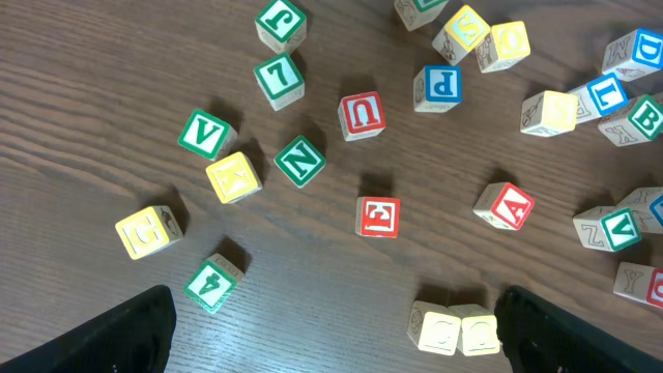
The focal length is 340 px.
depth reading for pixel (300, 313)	280 mm
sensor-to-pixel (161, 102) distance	279 mm
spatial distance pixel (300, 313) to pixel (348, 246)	68 mm
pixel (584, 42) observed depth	315 mm
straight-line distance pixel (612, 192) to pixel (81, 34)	488 mm
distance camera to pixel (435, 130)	298 mm
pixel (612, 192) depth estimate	309 mm
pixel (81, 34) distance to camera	277 mm
